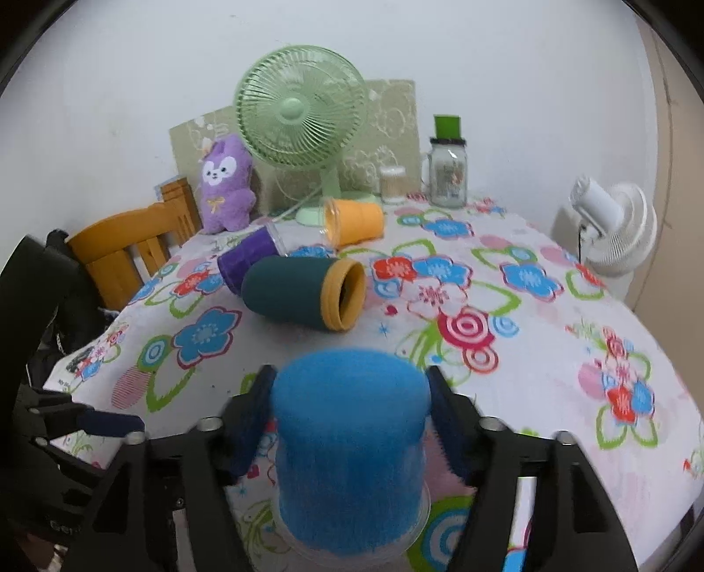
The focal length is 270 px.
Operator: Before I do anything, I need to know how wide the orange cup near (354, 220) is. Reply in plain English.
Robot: Probably around 6 cm.
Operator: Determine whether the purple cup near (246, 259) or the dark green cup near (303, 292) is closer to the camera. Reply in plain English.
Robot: It's the dark green cup.
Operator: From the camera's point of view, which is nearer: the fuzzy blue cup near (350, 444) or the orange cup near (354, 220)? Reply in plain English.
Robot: The fuzzy blue cup is in front.
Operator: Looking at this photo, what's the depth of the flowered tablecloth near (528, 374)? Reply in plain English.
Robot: About 17 cm from the camera.
